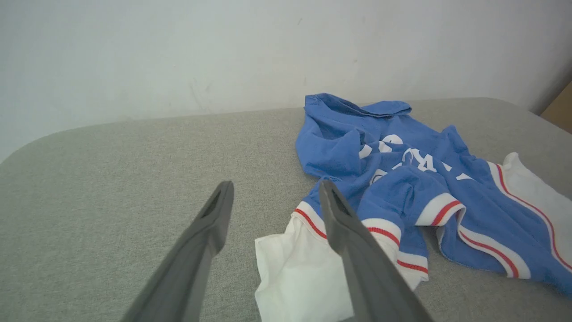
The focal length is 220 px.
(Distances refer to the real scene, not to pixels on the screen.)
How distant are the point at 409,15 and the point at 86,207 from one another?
0.680 metres

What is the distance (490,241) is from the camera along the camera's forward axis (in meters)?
0.201

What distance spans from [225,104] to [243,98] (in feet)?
0.152

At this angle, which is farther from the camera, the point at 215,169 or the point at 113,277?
the point at 215,169

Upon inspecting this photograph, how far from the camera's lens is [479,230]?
0.210 m

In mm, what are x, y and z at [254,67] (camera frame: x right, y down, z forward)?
(-71, -196, 494)

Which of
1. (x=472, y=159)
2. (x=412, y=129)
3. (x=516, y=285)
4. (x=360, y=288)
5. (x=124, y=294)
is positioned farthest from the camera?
(x=412, y=129)

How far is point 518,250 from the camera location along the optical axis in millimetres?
188

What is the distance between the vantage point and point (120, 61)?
422mm

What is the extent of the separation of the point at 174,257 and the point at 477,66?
89.1 cm

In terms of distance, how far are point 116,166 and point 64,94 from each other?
1.051ft

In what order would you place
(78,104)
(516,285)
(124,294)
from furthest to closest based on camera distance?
(78,104) → (516,285) → (124,294)

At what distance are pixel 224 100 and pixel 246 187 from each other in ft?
1.124

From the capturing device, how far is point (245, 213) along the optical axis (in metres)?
0.224

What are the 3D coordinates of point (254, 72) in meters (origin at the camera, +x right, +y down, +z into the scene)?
(-0.070, -0.189, 0.502)

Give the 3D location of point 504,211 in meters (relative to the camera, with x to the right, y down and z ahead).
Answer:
(0.226, 0.058, 0.219)

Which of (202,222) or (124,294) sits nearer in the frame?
(202,222)

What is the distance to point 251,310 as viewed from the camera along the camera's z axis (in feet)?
0.542

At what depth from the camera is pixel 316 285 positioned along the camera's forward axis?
159 mm

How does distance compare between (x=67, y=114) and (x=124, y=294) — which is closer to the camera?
(x=124, y=294)

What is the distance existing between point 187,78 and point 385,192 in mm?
457

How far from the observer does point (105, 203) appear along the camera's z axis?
0.757 ft

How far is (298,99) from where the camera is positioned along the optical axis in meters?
0.575
